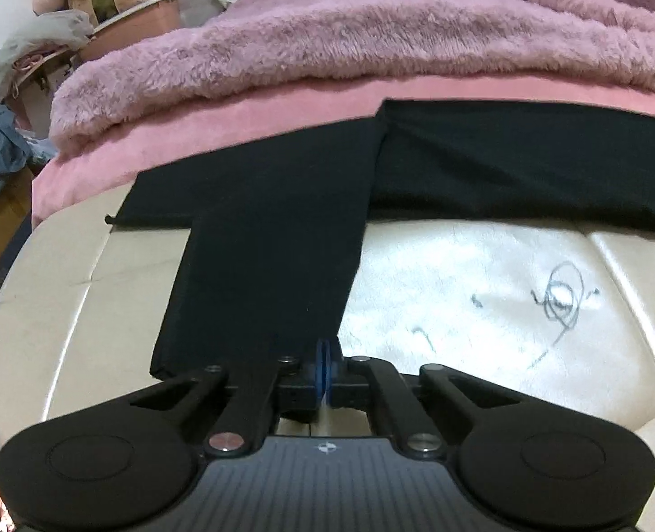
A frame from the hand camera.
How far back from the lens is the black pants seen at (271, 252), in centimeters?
21.4 cm

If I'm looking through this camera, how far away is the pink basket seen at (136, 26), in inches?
45.1 in

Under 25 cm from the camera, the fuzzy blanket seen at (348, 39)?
no

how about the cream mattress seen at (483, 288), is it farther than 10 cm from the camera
yes

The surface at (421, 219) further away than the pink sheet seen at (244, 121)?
no

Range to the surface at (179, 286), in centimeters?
20.8 cm

